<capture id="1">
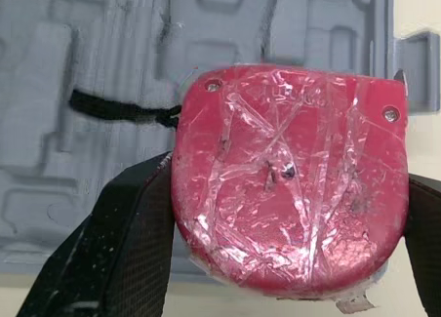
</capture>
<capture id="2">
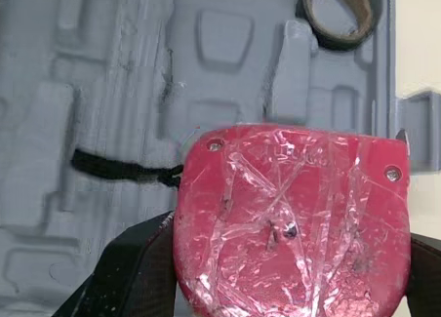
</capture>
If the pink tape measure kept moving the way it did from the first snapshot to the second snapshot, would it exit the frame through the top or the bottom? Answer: the bottom
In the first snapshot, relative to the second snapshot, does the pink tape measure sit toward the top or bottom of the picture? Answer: top
